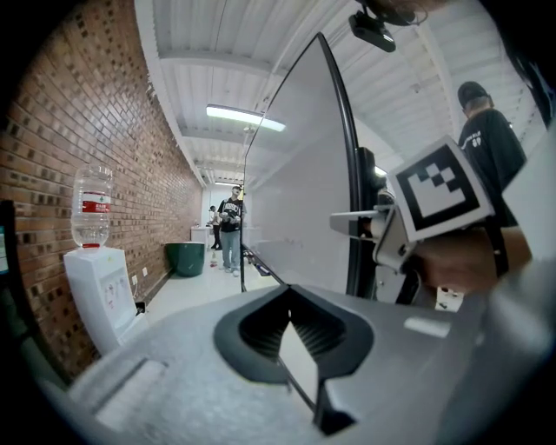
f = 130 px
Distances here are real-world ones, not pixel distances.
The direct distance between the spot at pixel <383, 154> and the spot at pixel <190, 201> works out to 4.5 metres.
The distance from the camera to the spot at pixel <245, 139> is 2.0 metres.
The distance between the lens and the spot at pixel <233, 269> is 2.0 metres.
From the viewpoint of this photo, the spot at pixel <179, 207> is 2.0 metres away.
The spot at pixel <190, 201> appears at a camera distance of 2.7 metres.
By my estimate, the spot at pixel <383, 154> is 2.3 metres from the camera.
